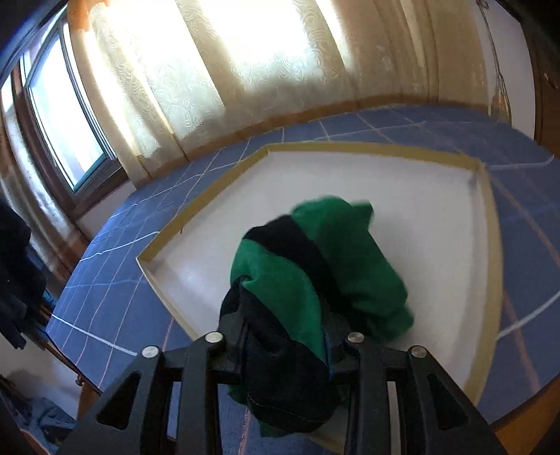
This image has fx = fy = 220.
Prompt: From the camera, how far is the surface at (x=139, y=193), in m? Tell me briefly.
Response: Measured from the camera, the surface at (x=139, y=193) is 0.566 m away.

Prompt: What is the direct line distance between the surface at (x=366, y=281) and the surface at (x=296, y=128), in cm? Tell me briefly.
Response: The Euclidean distance from the surface at (x=366, y=281) to the surface at (x=296, y=128) measures 44.1 cm.

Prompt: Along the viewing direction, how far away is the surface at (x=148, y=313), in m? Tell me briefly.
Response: Looking through the camera, the surface at (x=148, y=313) is about 0.187 m away.

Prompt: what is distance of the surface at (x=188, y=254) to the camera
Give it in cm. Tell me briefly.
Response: The surface at (x=188, y=254) sits 21.5 cm from the camera.

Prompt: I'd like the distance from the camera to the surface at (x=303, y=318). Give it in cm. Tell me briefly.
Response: In camera coordinates, the surface at (x=303, y=318) has a depth of 8.9 cm.

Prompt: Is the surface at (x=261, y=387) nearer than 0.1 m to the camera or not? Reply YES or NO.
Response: YES

